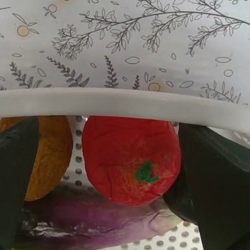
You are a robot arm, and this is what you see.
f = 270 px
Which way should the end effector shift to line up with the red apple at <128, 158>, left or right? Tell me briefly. With the gripper as reference, the red apple at <128, 158> sits to the right.
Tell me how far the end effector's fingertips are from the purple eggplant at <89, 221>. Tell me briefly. The distance from the fingertips to the purple eggplant at <89, 221> is 11.7 centimeters.
